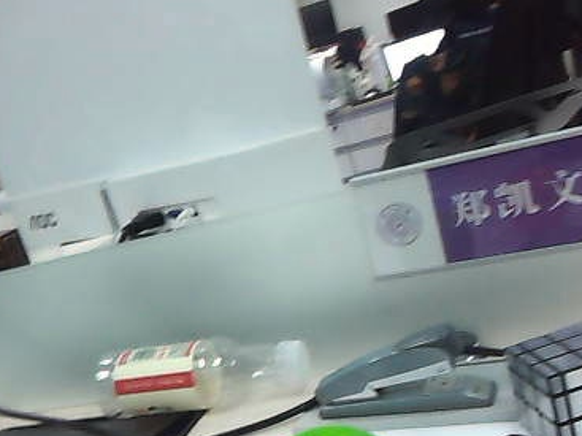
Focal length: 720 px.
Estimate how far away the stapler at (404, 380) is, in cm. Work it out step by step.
Real span ~ 5.5 cm
Opposite edges: (402, 339), (407, 412)
Span in pixels = sqrt((407 - 402)**2 + (412 - 339)**2) = 73 px
Distance = focal length * real span / span in pixels = 720 * 5.5 / 73 = 54.2 cm
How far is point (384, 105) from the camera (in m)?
3.467
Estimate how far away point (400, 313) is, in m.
0.618
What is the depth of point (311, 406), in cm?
60.2
